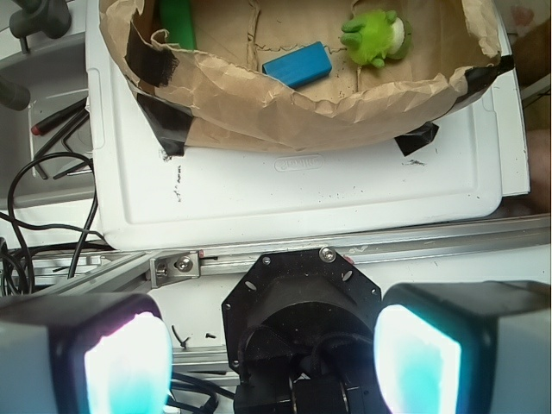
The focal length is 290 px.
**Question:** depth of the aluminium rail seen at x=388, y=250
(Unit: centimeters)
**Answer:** 27.6 centimeters

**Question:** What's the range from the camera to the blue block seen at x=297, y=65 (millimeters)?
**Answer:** 274 millimeters

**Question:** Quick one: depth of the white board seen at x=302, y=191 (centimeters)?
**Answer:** 28.3 centimeters

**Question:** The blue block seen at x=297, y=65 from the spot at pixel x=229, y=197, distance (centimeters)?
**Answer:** 14.6 centimeters

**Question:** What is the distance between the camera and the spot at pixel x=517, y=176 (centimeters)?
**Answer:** 27.2 centimeters

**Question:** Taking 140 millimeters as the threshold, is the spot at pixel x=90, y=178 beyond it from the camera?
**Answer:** Yep

